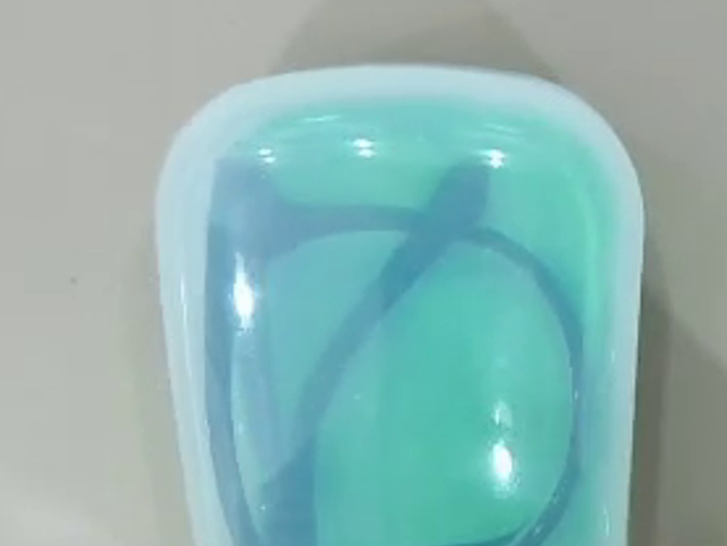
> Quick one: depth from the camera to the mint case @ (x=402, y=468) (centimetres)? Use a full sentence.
In camera coordinates, the mint case @ (x=402, y=468) has a depth of 12.1 cm.
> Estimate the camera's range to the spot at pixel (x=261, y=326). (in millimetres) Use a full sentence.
The distance from the camera to the spot at pixel (x=261, y=326) is 121 mm.
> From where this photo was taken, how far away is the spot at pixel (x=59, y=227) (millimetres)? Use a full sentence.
From the viewpoint of this photo, the spot at pixel (x=59, y=227) is 150 mm away.
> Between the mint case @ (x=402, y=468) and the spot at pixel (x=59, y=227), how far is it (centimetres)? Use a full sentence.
The distance of the spot at pixel (x=59, y=227) from the mint case @ (x=402, y=468) is about 7.0 cm.
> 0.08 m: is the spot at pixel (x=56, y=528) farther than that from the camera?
Yes.
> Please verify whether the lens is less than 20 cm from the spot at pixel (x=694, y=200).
Yes.
